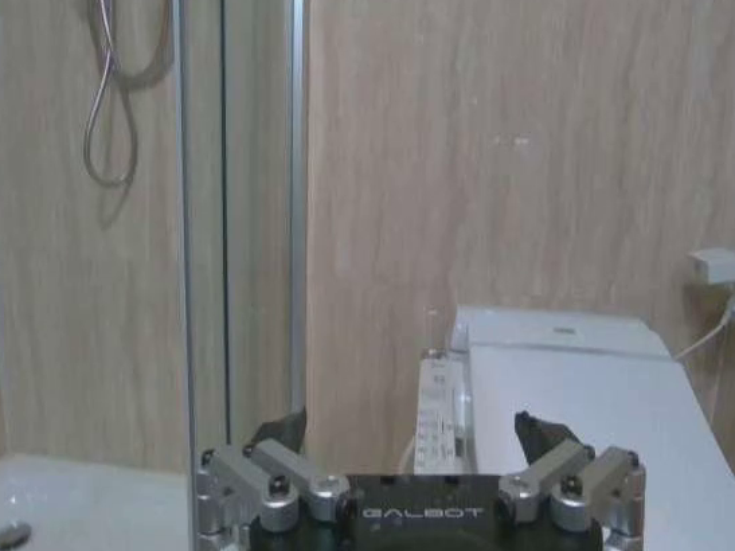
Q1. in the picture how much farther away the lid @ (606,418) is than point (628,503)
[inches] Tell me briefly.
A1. By about 20.3 in.

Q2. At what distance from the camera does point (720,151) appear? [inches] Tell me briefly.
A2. Somewhere near 37.9 in.

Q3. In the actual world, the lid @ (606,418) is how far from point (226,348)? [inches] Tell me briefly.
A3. Roughly 25.1 in in a straight line.

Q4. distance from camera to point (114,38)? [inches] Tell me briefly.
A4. The depth is 44.6 in.

